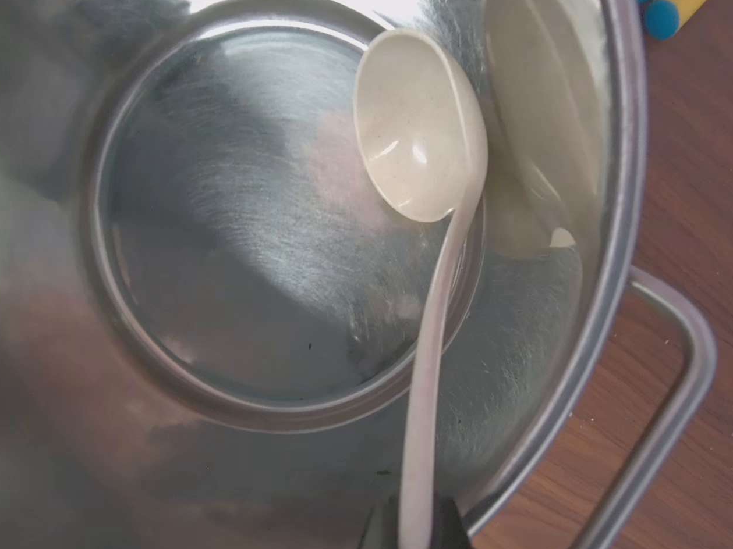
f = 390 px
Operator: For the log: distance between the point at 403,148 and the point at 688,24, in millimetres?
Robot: 248 millimetres.
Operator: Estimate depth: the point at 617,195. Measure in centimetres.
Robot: 10.7 centimetres.
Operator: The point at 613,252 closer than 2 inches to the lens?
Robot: No.
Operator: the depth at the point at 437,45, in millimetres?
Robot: 153 millimetres.
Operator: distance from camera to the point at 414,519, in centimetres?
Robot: 7.5 centimetres.
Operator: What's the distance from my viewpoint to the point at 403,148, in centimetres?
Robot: 19.1 centimetres.
